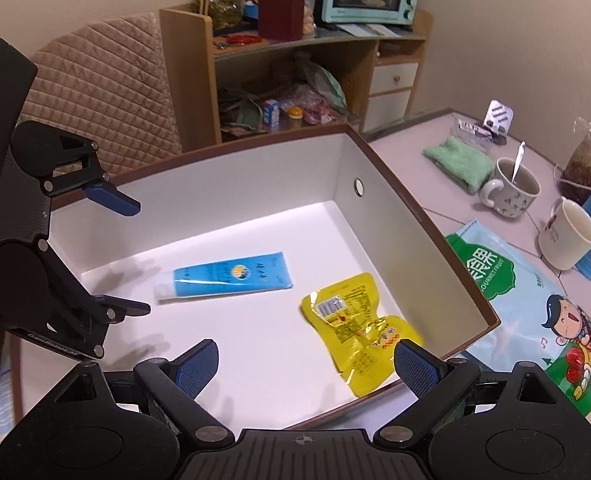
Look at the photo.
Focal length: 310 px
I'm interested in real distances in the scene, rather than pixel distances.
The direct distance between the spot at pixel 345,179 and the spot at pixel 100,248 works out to 292 mm.
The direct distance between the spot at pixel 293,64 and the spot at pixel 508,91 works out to 832 mm.
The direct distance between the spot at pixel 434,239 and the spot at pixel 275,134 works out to 176 mm.
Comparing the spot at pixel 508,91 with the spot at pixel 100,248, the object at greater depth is the spot at pixel 508,91.
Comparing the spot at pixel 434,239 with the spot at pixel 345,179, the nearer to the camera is the spot at pixel 434,239.
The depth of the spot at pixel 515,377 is 68 mm.
